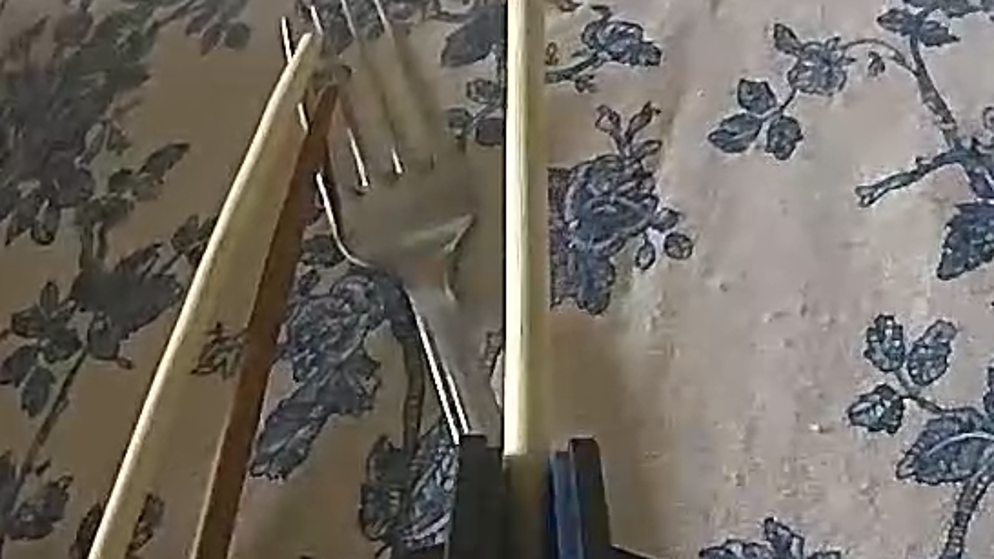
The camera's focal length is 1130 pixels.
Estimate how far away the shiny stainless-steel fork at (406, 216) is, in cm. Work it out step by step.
True size ≈ 2.6 cm
Edges: (336, 237), (473, 198)
Apparent size = √((473 - 336)² + (237 - 198)²) = 142 px
Distance from the camera = focal length × true size / apparent size = 1130 × 2.6 / 142 = 20.7 cm
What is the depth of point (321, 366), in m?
0.186
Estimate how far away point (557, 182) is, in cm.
20.2
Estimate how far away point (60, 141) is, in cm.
23.6
